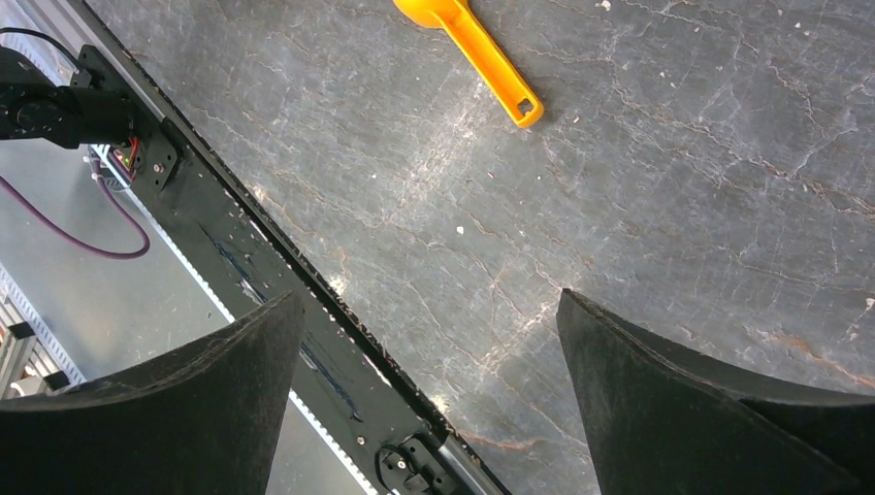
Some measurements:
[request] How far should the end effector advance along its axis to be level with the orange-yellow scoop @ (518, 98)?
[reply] 22.7 cm.
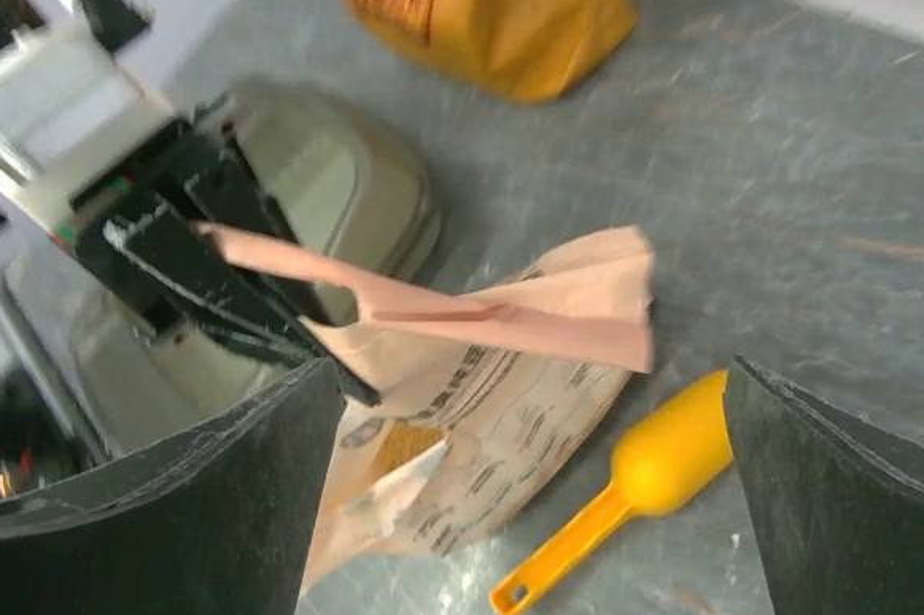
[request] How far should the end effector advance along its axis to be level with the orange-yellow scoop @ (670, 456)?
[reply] 11.5 cm.
